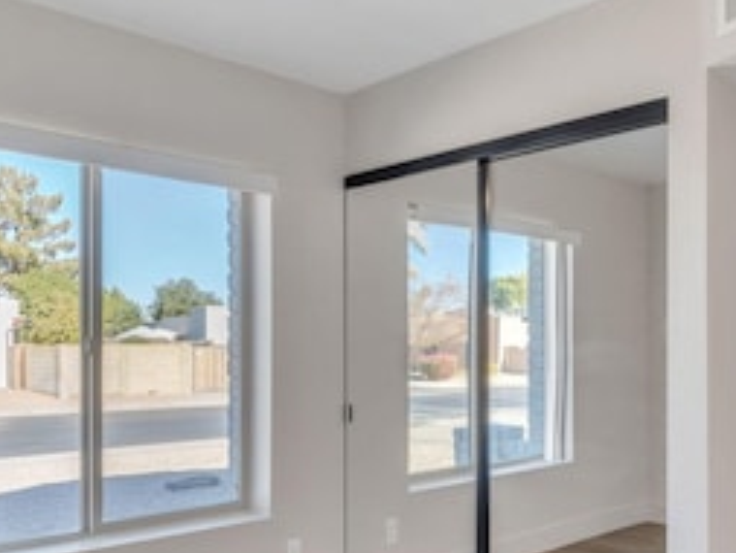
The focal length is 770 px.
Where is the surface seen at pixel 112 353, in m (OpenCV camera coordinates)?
(-1.05, 0.32, 3.03)

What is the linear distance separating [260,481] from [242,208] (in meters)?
1.25

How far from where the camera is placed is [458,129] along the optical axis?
3383mm

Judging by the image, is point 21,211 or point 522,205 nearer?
point 21,211

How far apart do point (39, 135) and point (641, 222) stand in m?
2.24

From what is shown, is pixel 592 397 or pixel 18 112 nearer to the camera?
pixel 18 112

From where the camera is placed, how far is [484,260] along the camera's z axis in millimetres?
3406

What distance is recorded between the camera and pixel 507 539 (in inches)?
132

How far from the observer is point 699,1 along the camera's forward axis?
2.64 metres

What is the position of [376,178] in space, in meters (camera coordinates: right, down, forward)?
(0.02, -0.44, 3.66)

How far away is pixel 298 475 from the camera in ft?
11.4

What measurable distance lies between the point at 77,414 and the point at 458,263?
178 centimetres

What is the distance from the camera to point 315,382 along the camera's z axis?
3577 millimetres

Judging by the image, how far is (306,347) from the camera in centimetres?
355

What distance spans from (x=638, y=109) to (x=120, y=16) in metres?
1.90

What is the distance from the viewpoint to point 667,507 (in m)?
2.67

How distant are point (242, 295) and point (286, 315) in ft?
0.72

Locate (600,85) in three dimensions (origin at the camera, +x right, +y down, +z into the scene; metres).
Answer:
(0.82, -0.67, 2.90)

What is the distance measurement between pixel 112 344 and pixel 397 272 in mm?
1422

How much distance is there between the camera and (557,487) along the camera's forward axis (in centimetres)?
339
